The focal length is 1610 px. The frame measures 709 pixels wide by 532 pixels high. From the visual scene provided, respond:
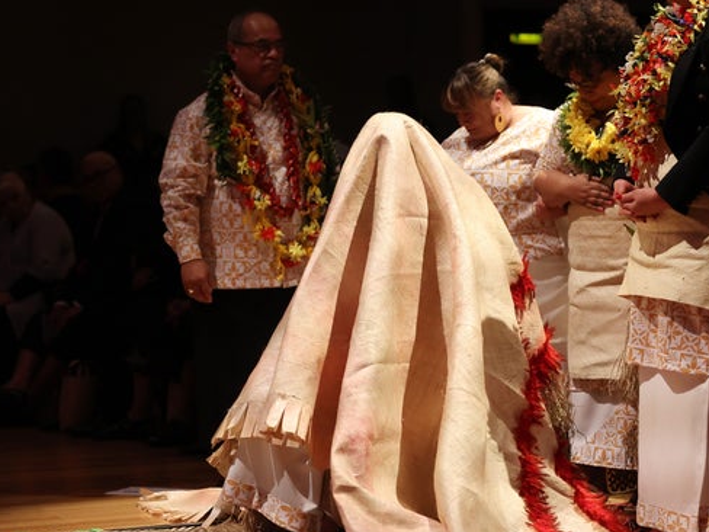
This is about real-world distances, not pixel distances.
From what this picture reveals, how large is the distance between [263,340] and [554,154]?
4.46 feet

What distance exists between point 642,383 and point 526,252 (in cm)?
118

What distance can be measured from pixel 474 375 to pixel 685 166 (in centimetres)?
75

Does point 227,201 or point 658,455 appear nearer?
point 658,455

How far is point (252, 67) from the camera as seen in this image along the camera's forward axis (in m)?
5.73

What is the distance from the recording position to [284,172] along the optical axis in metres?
5.74

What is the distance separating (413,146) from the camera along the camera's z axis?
4.45m

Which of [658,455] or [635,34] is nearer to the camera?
[658,455]

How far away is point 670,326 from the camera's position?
4182 millimetres

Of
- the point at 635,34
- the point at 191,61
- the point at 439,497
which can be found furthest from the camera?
the point at 191,61

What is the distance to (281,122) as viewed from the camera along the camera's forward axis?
18.9ft

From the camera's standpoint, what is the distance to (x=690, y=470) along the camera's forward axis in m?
4.14

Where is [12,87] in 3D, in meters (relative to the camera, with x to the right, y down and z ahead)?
(-2.24, -1.16, 10.60)

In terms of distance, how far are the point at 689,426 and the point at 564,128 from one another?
4.34 ft

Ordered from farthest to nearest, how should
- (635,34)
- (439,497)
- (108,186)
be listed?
(108,186)
(635,34)
(439,497)

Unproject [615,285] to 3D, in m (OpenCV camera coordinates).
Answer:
(0.82, 0.06, 5.05)

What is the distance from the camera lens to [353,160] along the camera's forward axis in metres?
4.46

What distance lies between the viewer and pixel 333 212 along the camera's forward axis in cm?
439

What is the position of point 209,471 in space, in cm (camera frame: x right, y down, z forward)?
(-54, 77, 605)

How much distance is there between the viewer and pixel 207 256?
5.81m

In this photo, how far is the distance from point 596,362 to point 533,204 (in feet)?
2.12

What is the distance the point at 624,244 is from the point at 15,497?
89.7 inches

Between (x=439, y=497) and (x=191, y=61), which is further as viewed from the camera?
(x=191, y=61)
